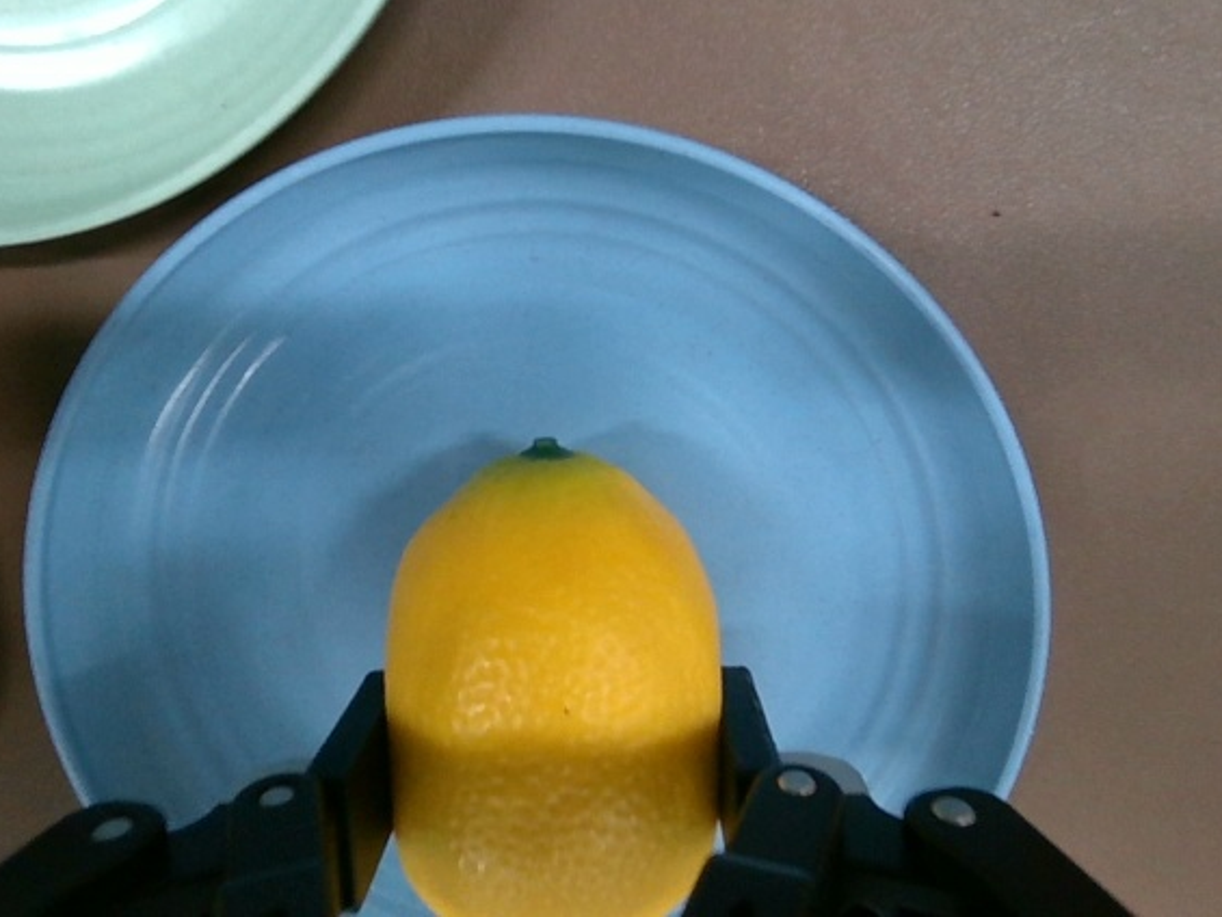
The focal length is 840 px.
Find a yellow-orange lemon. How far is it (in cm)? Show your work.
Pixel: (554, 634)
Edges: (386, 685), (721, 685)
Size in the image = 721 - 386 = 335 px
Actual size ≈ 5.5 cm
Distance from the camera = focal length · actual size / size in the image = 840 · 5.5 / 335 = 13.8 cm
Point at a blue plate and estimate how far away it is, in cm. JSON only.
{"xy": [565, 271], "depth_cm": 15.9}
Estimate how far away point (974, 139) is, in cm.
16.7
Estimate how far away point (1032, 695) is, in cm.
16.0
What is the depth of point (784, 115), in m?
0.17
